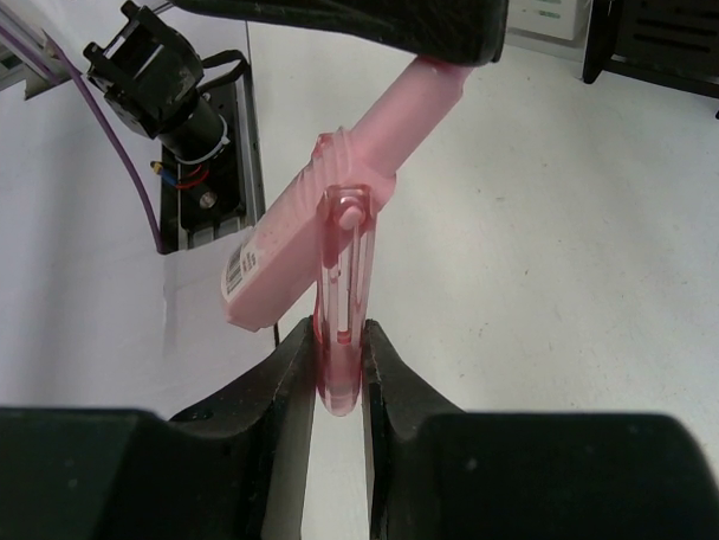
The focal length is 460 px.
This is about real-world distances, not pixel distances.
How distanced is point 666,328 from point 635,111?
0.588 feet

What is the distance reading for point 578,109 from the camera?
383mm

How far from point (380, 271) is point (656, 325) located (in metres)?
0.197

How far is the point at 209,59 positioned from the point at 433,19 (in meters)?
0.587

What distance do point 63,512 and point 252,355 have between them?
14.30 inches

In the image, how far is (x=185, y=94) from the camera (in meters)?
0.412

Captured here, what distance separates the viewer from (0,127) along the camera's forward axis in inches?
26.96

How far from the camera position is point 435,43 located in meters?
0.071

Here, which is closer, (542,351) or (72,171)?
(542,351)

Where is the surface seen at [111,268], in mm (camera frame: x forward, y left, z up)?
(486, 261, 2)

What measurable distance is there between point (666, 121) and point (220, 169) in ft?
1.309

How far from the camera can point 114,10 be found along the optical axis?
0.364m

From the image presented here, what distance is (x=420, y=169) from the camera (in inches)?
16.08

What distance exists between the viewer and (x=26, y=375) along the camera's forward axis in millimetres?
462

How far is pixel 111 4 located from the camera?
362 mm

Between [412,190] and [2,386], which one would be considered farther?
[2,386]

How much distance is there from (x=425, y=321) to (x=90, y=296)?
35.5cm

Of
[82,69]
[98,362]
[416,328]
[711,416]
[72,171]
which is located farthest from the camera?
[72,171]

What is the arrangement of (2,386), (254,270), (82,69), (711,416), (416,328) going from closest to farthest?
(254,270) → (711,416) → (416,328) → (82,69) → (2,386)

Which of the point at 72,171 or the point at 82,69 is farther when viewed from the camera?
the point at 72,171

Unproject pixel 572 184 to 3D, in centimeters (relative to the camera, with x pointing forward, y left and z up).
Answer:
(35.8, -16.5, 6.6)

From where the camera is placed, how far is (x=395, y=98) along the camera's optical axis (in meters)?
0.084

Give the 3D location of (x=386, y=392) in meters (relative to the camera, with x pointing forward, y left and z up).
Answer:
(0.087, -0.005, -0.023)
